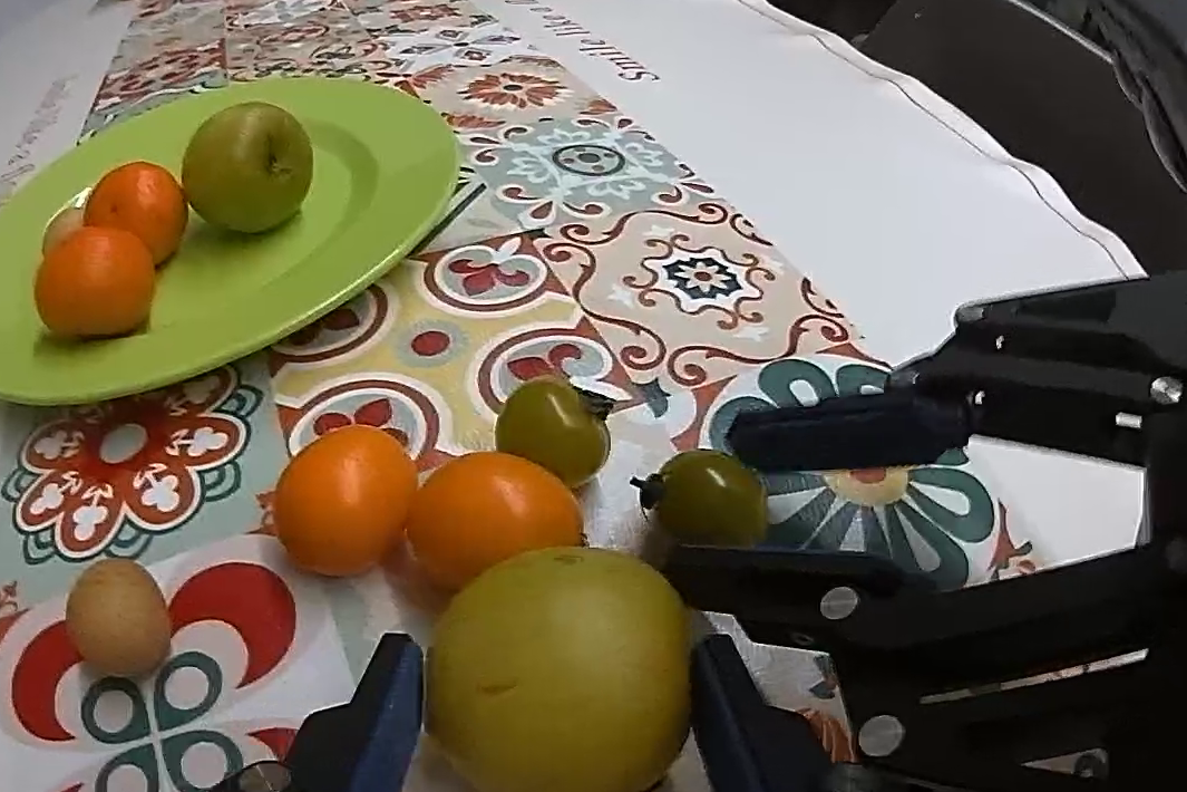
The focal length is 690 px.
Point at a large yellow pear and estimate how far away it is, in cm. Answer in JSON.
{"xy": [560, 677], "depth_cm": 10.0}
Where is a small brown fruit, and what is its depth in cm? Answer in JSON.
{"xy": [116, 617], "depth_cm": 12.4}
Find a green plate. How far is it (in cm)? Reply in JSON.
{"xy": [339, 242], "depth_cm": 21.2}
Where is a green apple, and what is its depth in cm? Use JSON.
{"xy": [249, 164], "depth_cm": 19.9}
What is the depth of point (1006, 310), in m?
0.130
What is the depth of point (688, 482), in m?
0.150
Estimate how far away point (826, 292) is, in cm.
23.7
